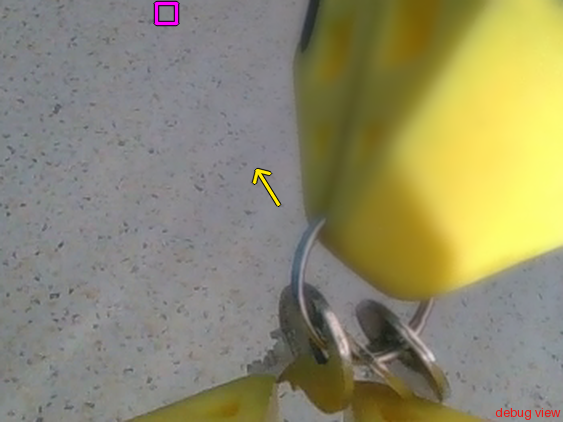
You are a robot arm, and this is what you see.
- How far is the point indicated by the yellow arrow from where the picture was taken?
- 14.8 inches
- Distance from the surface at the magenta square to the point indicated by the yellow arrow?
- 5.7 inches
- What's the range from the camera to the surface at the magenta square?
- 17.2 inches
